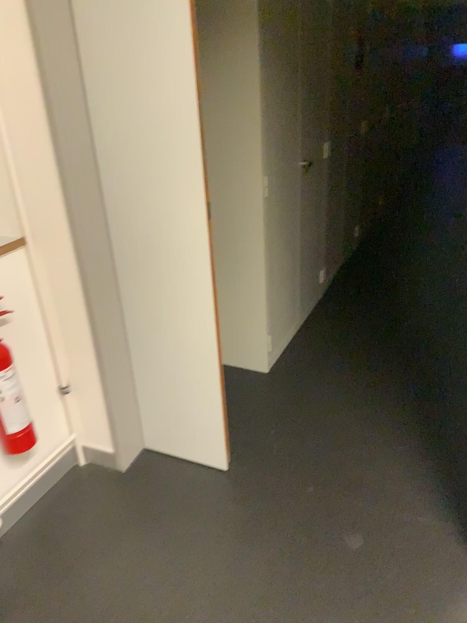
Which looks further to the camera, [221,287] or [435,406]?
[221,287]

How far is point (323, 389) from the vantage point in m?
2.51

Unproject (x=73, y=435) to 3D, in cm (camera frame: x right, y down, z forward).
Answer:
(-64, 53, 209)

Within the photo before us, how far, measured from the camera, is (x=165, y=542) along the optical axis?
5.74 ft

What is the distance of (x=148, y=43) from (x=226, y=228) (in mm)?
1066

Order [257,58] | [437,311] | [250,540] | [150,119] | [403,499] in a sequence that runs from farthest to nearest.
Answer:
[437,311], [257,58], [403,499], [250,540], [150,119]

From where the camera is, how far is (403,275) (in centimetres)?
373

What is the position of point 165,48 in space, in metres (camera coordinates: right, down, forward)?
(-0.19, -0.71, 1.43)

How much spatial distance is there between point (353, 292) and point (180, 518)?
83.9 inches

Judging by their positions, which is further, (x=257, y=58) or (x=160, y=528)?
(x=257, y=58)

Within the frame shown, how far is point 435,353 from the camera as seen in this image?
274 cm

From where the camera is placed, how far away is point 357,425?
2248 mm

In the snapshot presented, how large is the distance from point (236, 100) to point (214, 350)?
1058 mm

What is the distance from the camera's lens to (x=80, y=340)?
1877 millimetres

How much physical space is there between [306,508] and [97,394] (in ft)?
2.88

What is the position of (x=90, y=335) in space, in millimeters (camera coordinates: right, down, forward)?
(-507, 111, 1844)

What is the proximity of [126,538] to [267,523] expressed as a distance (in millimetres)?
488

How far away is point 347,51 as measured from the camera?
11.1 feet

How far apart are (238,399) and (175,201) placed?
3.79ft

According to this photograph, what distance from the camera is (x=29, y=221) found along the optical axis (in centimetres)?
174

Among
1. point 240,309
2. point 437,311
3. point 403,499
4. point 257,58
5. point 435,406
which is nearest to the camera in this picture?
point 403,499

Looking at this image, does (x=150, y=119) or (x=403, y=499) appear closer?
(x=150, y=119)

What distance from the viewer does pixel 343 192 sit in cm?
376
